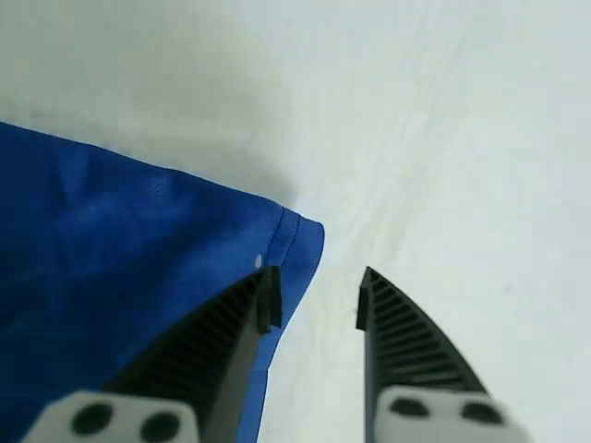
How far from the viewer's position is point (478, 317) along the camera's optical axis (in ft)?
0.67

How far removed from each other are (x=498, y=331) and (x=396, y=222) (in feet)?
0.26

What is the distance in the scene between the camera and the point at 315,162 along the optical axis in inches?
7.04

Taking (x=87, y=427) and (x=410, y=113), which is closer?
(x=87, y=427)

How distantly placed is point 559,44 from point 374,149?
3.34 inches

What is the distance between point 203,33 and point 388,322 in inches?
5.10

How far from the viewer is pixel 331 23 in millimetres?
164

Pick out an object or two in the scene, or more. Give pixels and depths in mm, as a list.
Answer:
- folded blue shirt [121, 278]: 175 mm
- bare white table [480, 138]: 179 mm

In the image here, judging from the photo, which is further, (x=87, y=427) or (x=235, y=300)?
(x=235, y=300)

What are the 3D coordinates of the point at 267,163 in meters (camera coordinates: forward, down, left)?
(0.178, -0.025, 0.016)

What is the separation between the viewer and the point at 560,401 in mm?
220

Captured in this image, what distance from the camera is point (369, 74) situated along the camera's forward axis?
0.17m

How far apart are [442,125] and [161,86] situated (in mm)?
117

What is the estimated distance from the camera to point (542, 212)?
0.623ft

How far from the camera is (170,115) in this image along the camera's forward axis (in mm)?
171

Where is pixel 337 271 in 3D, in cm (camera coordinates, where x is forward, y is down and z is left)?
(19.4, 2.3, -1.6)

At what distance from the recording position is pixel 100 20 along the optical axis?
0.525ft
